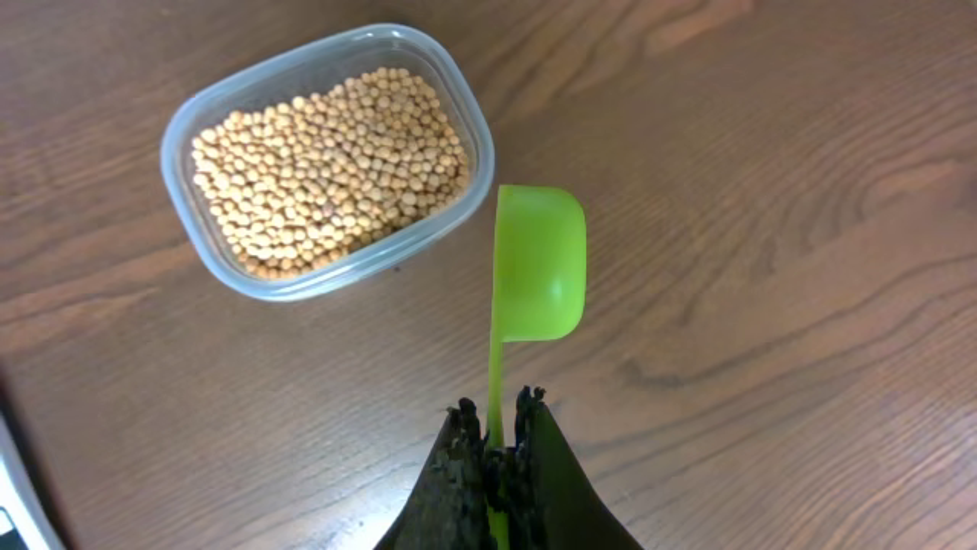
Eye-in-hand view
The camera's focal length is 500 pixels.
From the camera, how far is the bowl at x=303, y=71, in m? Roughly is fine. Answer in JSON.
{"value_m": 0.26}
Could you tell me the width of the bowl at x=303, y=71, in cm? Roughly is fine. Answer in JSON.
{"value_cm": 16}
